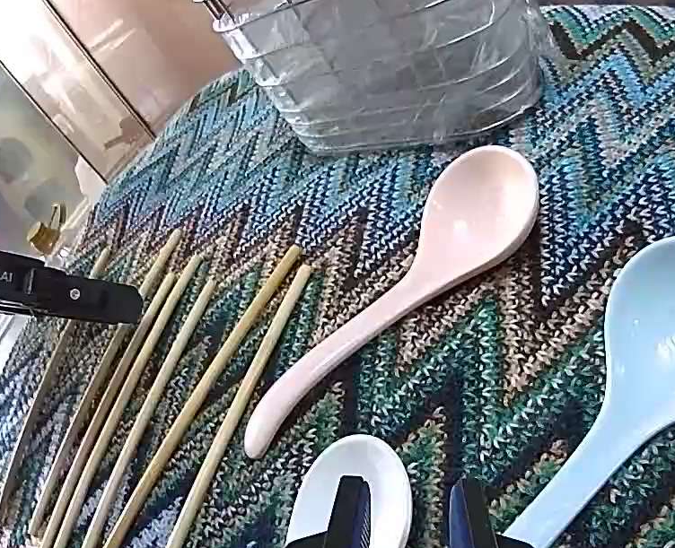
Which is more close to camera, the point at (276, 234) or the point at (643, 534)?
The point at (643, 534)
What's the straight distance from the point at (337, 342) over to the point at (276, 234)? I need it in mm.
94 millimetres
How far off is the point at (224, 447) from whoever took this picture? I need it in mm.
204 millimetres
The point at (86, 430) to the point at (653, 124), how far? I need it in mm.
309 millimetres
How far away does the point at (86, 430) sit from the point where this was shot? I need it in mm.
264 millimetres
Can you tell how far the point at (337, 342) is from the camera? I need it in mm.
199 millimetres
